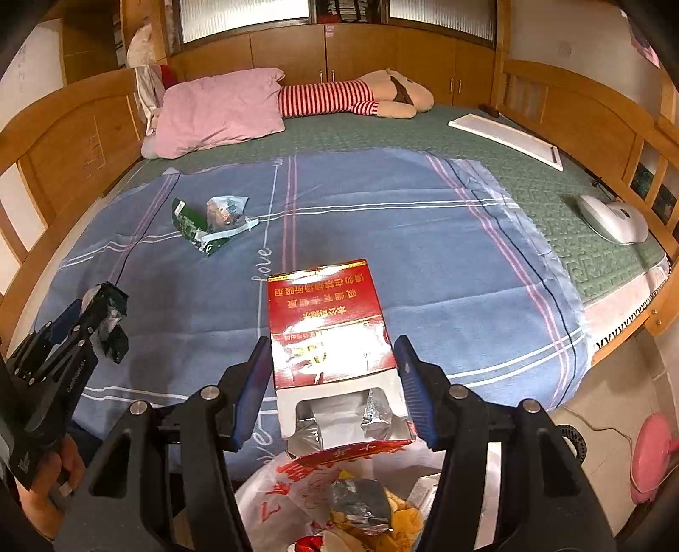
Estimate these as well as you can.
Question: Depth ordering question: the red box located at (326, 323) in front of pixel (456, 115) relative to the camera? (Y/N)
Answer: Y

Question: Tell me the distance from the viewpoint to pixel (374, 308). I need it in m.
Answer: approx. 0.12 m

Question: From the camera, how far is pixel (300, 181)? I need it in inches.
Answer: approx. 20 in

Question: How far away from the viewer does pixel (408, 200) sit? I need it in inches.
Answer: approx. 18 in

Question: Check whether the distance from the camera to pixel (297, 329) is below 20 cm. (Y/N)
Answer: Y

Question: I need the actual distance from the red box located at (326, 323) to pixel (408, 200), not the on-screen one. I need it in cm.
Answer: approx. 39 cm

